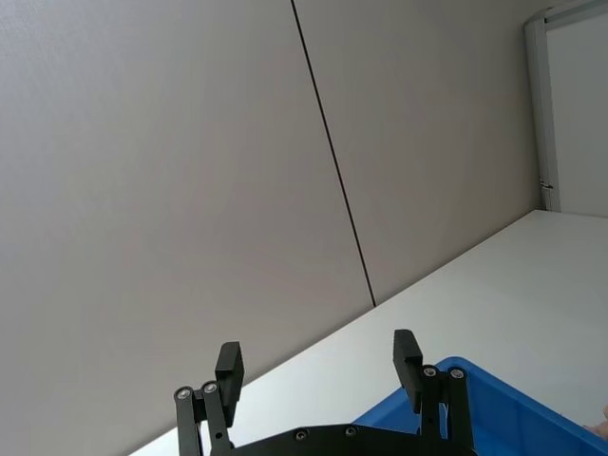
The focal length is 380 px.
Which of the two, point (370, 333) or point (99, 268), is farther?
point (370, 333)

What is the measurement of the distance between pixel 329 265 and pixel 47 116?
0.389 meters

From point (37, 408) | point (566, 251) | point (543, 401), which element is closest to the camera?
point (543, 401)

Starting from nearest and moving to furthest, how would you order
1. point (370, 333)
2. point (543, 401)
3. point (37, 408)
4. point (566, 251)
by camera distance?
point (543, 401), point (37, 408), point (370, 333), point (566, 251)

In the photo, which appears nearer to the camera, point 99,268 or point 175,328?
point 99,268

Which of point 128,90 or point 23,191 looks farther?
point 128,90

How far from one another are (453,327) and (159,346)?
15.20 inches

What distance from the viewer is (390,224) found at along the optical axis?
0.606 meters

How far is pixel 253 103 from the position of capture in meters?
0.475

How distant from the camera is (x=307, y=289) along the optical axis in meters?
0.548

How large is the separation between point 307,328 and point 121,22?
45.1cm

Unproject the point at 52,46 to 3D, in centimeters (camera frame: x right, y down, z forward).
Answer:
(-25.4, -17.7, 37.2)

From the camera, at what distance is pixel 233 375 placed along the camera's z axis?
0.164m

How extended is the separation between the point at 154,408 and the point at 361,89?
51.2 centimetres

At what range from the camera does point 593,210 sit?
67.8cm

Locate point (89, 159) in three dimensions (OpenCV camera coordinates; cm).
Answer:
(-23.2, -6.8, 39.9)

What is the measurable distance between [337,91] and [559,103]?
425mm

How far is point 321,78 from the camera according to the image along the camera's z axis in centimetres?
51.5

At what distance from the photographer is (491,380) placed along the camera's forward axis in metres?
0.323

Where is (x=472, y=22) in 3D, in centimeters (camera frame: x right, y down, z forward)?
(27.9, -33.5, 62.0)

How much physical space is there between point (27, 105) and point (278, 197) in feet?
0.951

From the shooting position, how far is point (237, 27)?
454 mm

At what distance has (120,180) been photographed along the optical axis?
41.5 centimetres
